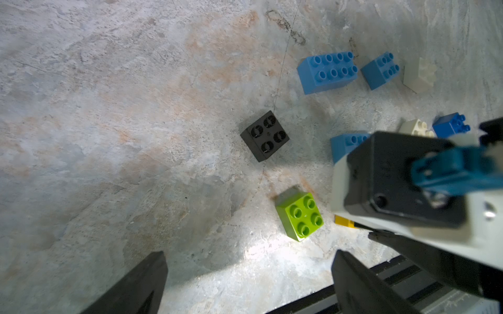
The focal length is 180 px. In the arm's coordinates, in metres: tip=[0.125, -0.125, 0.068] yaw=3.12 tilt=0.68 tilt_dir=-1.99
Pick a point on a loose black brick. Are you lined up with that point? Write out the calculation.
Loose black brick: at (265, 134)
Going straight down, the gripper lands at: (226, 231)
Offset right in the image: about 0.030 m
Offset up in the image: about 0.080 m
Image right, in the arm's axes = (cos(yaw), sin(yaw)) = (cos(3.12), sin(3.12)) = (-1.000, 0.022)
Image up, in the arm's axes = (-sin(yaw), cos(yaw)) = (-0.022, -1.000)
Move = offset right * image right + offset up * image up = 0.030 * (-1.000, 0.022) + 0.080 * (-0.022, -1.000) = (-0.032, -0.079) m
New position = tip + move = (0.125, -0.125) + (-0.032, -0.079) = (0.093, -0.204) m
Length of the move = sqrt((-0.032)^2 + (-0.079)^2) = 0.085 m
Lined up (within 0.02 m)? 0.085 >= 0.02, so no
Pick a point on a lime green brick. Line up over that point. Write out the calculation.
Lime green brick: at (299, 213)
Going straight down, the gripper lands at: (226, 231)
Offset right in the image: about 0.061 m
Offset up in the image: about 0.014 m
Image right, in the arm's axes = (cos(yaw), sin(yaw)) = (cos(3.12), sin(3.12)) = (-1.000, 0.022)
Image up, in the arm's axes = (-sin(yaw), cos(yaw)) = (-0.022, -1.000)
Move = offset right * image right + offset up * image up = 0.061 * (-1.000, 0.022) + 0.014 * (-0.022, -1.000) = (-0.061, -0.013) m
New position = tip + move = (0.125, -0.125) + (-0.061, -0.013) = (0.064, -0.138) m
Length of the move = sqrt((-0.061)^2 + (-0.013)^2) = 0.062 m
Lined up before the move (within 0.02 m)? 0.062 >= 0.02, so no
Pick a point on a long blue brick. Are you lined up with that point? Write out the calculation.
Long blue brick: at (327, 72)
Going straight down, the gripper lands at: (226, 231)
Offset right in the image: about 0.105 m
Offset up in the image: about 0.153 m
Image right, in the arm's axes = (cos(yaw), sin(yaw)) = (cos(3.12), sin(3.12)) = (-1.000, 0.022)
Image up, in the arm's axes = (-sin(yaw), cos(yaw)) = (-0.022, -1.000)
Move = offset right * image right + offset up * image up = 0.105 * (-1.000, 0.022) + 0.153 * (-0.022, -1.000) = (-0.108, -0.151) m
New position = tip + move = (0.125, -0.125) + (-0.108, -0.151) = (0.017, -0.276) m
Length of the move = sqrt((-0.108)^2 + (-0.151)^2) = 0.186 m
Lined up (within 0.02 m)? 0.186 >= 0.02, so no
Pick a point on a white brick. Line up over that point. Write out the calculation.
White brick: at (419, 74)
Going straight down, the gripper lands at: (226, 231)
Offset right in the image: about 0.266 m
Offset up in the image: about 0.184 m
Image right, in the arm's axes = (cos(yaw), sin(yaw)) = (cos(3.12), sin(3.12)) = (-1.000, 0.022)
Image up, in the arm's axes = (-sin(yaw), cos(yaw)) = (-0.022, -1.000)
Move = offset right * image right + offset up * image up = 0.266 * (-1.000, 0.022) + 0.184 * (-0.022, -1.000) = (-0.270, -0.178) m
New position = tip + move = (0.125, -0.125) + (-0.270, -0.178) = (-0.145, -0.303) m
Length of the move = sqrt((-0.270)^2 + (-0.178)^2) = 0.323 m
Lined up before the move (within 0.02 m)? 0.323 >= 0.02, so no
